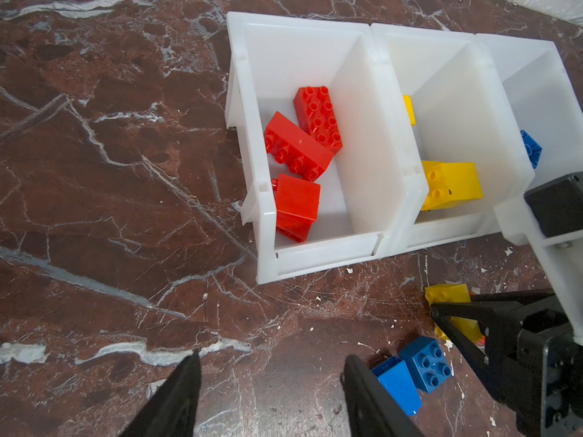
Which direction, right or left, in the camera's frame, would you tell someone to slide the blue plastic brick at [430, 370] so it sits level with the gripper side to side? -> left
After swapping the positions of the red lego at [294, 148] and the blue plastic brick at [430, 370] in an editor, which side of the blue plastic brick at [430, 370] is the red lego at [294, 148] on, right or left? -> right
A vertical partition drawn in the image halfway between the red lego at [294, 148] and the small yellow lego at [452, 180] splits the picture in two. Which part holds the red lego at [294, 148]: right or left? -> left
